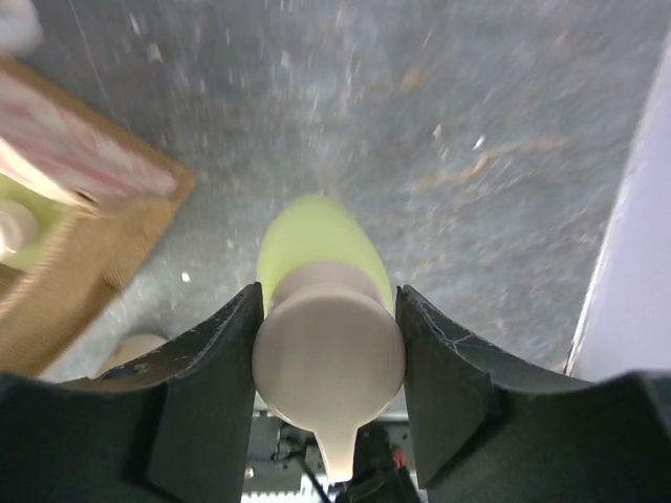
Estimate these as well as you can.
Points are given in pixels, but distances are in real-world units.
Question: Checking: how far is the spot at pixel (515,181) from the spot at pixel (341,31)?
Answer: Approximately 235 millimetres.

Question: Checking: how far is the spot at pixel (129,325) from the spot at pixel (447,471)?
Answer: Approximately 396 millimetres.

Question: Checking: how far is the spot at pixel (22,38) from the spot at pixel (506,370)?
Answer: Approximately 430 millimetres.

Question: the spot at pixel (22,38) or the spot at pixel (129,325) nearer to camera
Answer: The spot at pixel (22,38).

Question: Would the spot at pixel (515,181) be more than 200 millimetres from the camera in this shot?
Answer: yes

Question: Which object lies further away from the lens, the spot at pixel (664,309) or the spot at pixel (341,31)?
Answer: I'd go with the spot at pixel (664,309).

